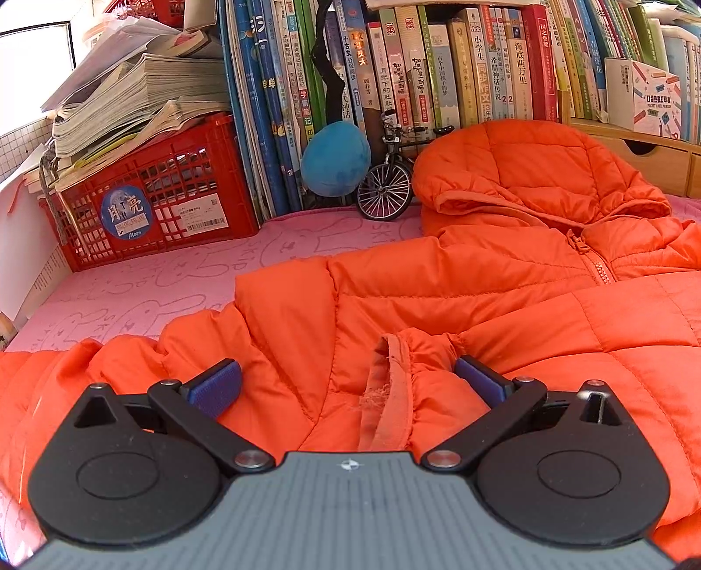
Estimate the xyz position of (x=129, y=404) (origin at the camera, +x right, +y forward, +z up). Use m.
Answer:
(-0.065, 0.077, -0.036)

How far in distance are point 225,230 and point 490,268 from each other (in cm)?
29.1

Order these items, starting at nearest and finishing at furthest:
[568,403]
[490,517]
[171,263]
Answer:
[490,517], [568,403], [171,263]

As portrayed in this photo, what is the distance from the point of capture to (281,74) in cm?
27.4

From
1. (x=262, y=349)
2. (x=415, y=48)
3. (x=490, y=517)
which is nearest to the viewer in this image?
(x=490, y=517)

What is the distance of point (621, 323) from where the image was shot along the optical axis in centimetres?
11.4

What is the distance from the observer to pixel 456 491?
1.94 inches

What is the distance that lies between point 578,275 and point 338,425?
0.145 meters

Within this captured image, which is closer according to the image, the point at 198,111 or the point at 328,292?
the point at 328,292

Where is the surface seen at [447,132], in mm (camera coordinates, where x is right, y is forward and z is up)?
(107, 319, 165)

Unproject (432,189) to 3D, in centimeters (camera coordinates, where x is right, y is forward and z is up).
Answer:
(6.1, 22.9, 6.9)

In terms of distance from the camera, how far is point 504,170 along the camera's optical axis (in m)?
0.269

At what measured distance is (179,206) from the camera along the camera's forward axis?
0.338 meters

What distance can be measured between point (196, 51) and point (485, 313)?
36.9 cm

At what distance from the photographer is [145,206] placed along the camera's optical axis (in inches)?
13.54

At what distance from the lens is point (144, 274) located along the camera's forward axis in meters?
0.322

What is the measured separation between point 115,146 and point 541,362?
351 mm

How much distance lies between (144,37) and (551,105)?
1.425 feet

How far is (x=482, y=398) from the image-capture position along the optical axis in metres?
0.106

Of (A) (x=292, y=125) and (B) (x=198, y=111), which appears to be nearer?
(B) (x=198, y=111)

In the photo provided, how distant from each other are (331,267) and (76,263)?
1.571 feet

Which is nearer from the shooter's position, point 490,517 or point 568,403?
point 490,517

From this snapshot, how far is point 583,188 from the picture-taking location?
0.241m
